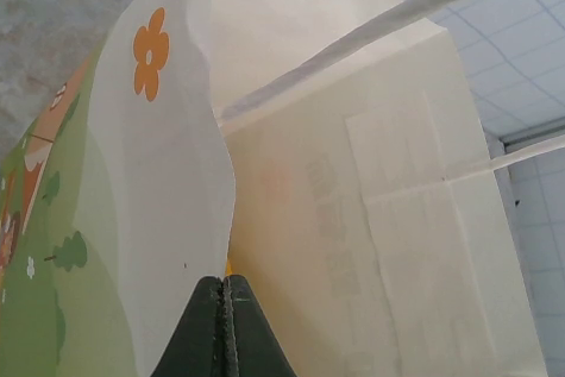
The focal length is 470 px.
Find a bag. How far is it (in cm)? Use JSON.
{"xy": [372, 245], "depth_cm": 20.3}
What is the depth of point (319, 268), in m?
0.225
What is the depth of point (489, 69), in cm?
69.0
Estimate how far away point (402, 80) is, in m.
0.195
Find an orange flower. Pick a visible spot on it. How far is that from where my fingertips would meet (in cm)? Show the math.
Where the fingertips would meet: at (222, 300), depth ~ 9.6 cm
Orange flower: at (152, 42), depth ~ 13.1 cm
Ahead = object depth - fingertip depth = 13.1 - 9.6 = 3.5 cm
Right of the fingertips ~ -1.9 cm
Down from the fingertips ~ -6.0 cm
Total distance = sqrt(ahead**2 + right**2 + down**2) = sqrt(3.5**2 + (-1.9)**2 + (-6.0)**2) = 7.2 cm
